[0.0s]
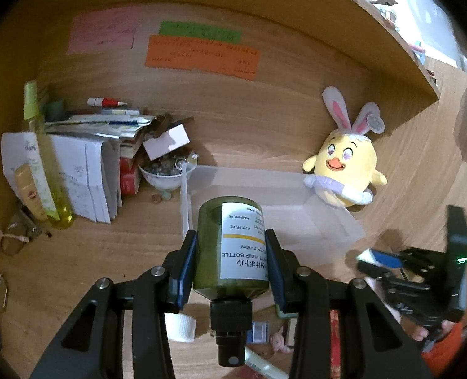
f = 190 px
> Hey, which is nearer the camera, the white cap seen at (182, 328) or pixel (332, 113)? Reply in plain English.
Between the white cap seen at (182, 328) and pixel (332, 113), the lens is nearest to the white cap seen at (182, 328).
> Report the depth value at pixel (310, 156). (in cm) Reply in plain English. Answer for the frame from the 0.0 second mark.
The distance from the camera to pixel (310, 156) comes out to 46.6 centimetres.
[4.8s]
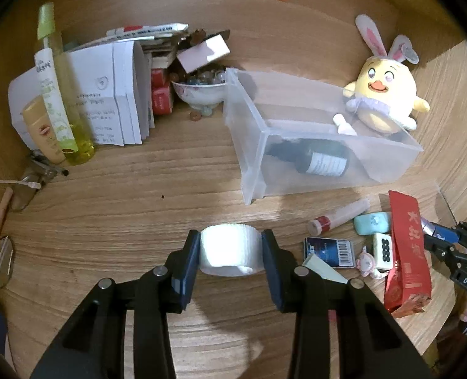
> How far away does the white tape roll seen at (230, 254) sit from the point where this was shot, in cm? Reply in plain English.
From the lens, the white tape roll seen at (230, 254) is about 9.8 centimetres away.
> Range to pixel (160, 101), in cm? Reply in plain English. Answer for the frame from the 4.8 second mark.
Pixel (160, 101) lies at roughly 23.1 centimetres from the camera.
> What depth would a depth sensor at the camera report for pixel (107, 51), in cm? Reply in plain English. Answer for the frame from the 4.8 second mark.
The camera sees pixel (107, 51) at a depth of 12.1 centimetres.
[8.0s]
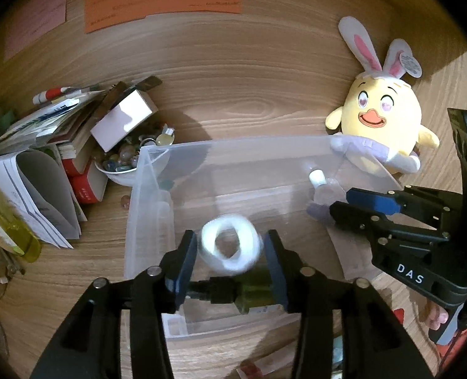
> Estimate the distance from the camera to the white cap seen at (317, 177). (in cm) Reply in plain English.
The white cap seen at (317, 177) lies at roughly 22.7 centimetres from the camera.
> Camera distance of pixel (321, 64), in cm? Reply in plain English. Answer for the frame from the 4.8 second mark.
The picture puts pixel (321, 64) at a depth of 31.3 centimetres.
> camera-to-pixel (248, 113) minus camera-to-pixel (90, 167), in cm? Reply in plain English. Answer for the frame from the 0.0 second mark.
The additional distance from the camera to pixel (248, 113), beyond pixel (90, 167), is 18.0 centimetres.
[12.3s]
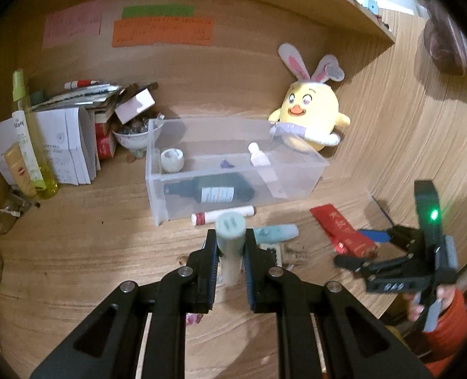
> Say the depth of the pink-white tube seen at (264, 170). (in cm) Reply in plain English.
The camera sees the pink-white tube seen at (264, 170) at a depth of 22.6 centimetres.
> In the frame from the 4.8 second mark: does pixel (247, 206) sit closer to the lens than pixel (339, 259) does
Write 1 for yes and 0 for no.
0
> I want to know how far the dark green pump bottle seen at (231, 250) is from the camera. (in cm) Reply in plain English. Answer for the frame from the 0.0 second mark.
The depth of the dark green pump bottle seen at (231, 250) is 8.8 centimetres.
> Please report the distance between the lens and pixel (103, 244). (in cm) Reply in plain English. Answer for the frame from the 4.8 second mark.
The distance between the lens and pixel (103, 244) is 13.0 centimetres.
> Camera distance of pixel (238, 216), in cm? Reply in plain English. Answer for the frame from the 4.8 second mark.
The picture puts pixel (238, 216) at a depth of 16.3 centimetres.
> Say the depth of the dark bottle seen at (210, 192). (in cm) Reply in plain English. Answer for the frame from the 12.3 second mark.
Seen from the camera, the dark bottle seen at (210, 192) lies at a depth of 22.1 centimetres.
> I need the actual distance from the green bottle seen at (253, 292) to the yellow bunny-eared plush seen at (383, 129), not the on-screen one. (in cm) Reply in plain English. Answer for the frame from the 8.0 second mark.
Between the green bottle seen at (253, 292) and the yellow bunny-eared plush seen at (383, 129), the distance is 27.1 centimetres.
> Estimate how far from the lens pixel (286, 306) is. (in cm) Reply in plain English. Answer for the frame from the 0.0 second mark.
Along the camera's viewing axis, pixel (286, 306) is 6.2 centimetres out.
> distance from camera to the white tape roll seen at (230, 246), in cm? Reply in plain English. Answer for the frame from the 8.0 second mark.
The range from the camera to the white tape roll seen at (230, 246) is 17.6 centimetres.
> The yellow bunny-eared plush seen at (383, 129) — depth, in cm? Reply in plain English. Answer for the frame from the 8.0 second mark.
The estimated depth of the yellow bunny-eared plush seen at (383, 129) from the camera is 20.2 centimetres.
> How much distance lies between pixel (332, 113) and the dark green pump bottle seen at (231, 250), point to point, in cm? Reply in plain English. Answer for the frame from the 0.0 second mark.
The estimated distance from the dark green pump bottle seen at (231, 250) to pixel (332, 113) is 43.2 centimetres.
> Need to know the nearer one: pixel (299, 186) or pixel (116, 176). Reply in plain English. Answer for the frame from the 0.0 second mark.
Pixel (299, 186) and pixel (116, 176) differ in depth, and the closer of them is pixel (116, 176).
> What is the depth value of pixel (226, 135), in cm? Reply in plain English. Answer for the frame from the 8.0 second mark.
Pixel (226, 135) is at a depth of 30.1 centimetres.
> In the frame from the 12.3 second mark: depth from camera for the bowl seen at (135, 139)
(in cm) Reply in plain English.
Relative to the camera, the bowl seen at (135, 139) sits at a depth of 29.6 centimetres.
